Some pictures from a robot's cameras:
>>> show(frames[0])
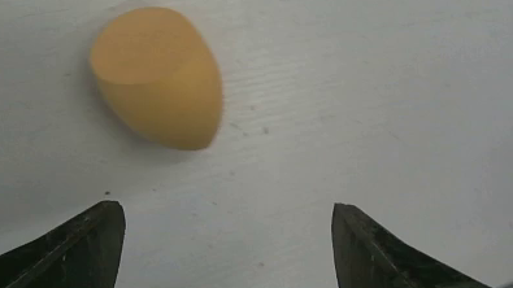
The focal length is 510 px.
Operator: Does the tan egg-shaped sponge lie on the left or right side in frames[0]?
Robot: Left.
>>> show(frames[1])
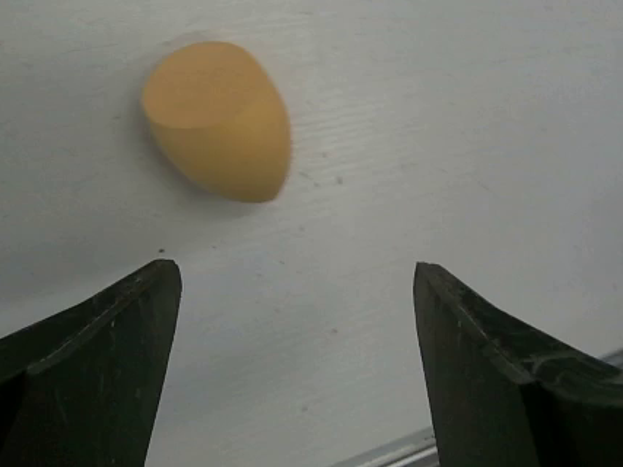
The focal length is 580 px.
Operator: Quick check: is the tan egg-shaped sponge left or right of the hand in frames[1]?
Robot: Left.
